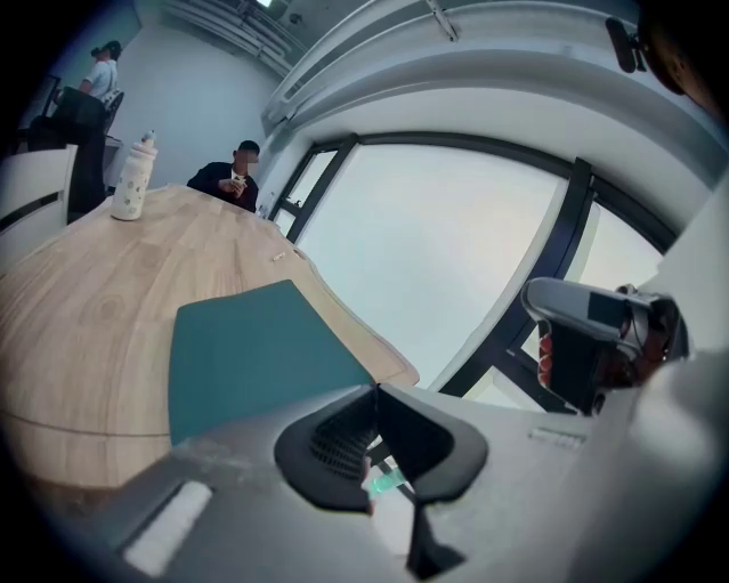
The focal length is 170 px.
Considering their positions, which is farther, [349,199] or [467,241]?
[349,199]

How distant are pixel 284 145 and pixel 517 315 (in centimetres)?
268.3

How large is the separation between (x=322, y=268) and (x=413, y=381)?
1.032 meters

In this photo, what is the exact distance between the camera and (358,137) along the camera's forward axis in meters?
1.212

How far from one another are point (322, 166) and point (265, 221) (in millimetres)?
1070

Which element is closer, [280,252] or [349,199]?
[280,252]

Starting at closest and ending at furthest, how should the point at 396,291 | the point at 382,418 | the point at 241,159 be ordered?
1. the point at 382,418
2. the point at 396,291
3. the point at 241,159

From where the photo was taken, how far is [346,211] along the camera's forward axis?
1178 millimetres

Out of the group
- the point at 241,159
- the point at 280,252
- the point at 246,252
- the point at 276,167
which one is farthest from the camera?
the point at 276,167

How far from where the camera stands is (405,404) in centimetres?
7.7

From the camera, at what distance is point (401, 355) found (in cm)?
41.8

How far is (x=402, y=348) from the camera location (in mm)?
740

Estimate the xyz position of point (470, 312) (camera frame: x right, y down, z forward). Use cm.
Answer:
(41.0, 7.9, 59.7)

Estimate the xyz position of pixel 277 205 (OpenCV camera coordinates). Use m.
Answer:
(-1.078, -1.064, 1.887)

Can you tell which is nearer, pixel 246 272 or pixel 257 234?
pixel 246 272

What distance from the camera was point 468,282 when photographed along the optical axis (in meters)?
0.625

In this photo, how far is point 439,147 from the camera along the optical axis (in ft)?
2.641

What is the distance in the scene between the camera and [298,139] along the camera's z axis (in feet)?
5.151

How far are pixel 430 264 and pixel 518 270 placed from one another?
0.361 metres

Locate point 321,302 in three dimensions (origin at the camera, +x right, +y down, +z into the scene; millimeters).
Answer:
(-111, 29, 431)

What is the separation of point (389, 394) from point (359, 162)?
1.596m

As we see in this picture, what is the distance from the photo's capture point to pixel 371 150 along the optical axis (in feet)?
3.864

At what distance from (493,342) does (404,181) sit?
96.0 centimetres
